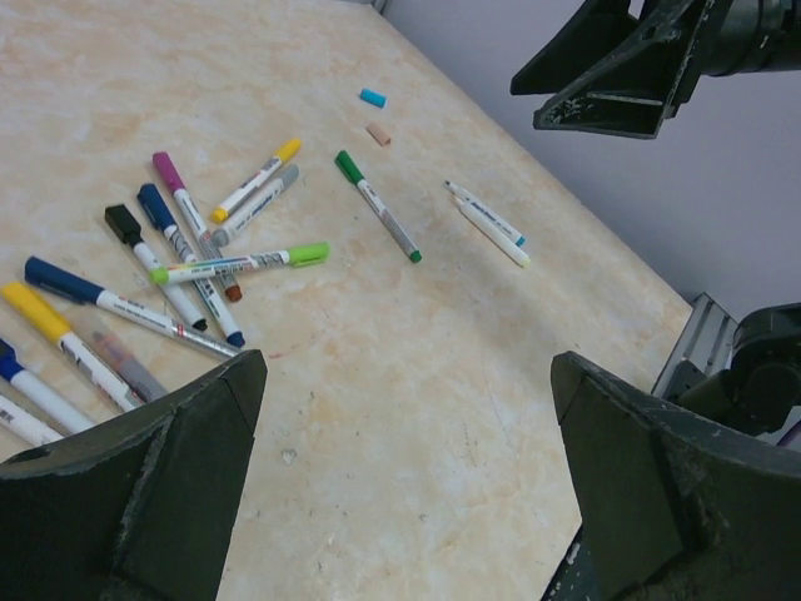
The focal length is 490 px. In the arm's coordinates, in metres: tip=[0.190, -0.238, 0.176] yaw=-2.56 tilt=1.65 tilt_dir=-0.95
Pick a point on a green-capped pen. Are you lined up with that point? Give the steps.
Green-capped pen: at (377, 204)
Spot straight below the gripper: (276, 537)
Error right in the picture ≈ 0.032 m
Error up in the picture ≈ 0.300 m
Picture right, in the arm's axes = (cos(yaw), sin(yaw)) = (cos(-2.56), sin(-2.56)) = (-0.836, -0.549)
Picture up, in the arm's axes = (-sin(yaw), cos(yaw)) = (0.549, -0.836)
Move = error right · picture right + error up · picture up = 0.032 · (-0.836, -0.549) + 0.300 · (0.549, -0.836) = (0.138, -0.268) m
New position = tip + move = (0.190, -0.238) + (0.138, -0.268) = (0.328, -0.506) m
Distance to move = √(0.138² + (-0.268)²) = 0.301 m
Lined up (within 0.02 m)? 0.301 ≥ 0.02, so no
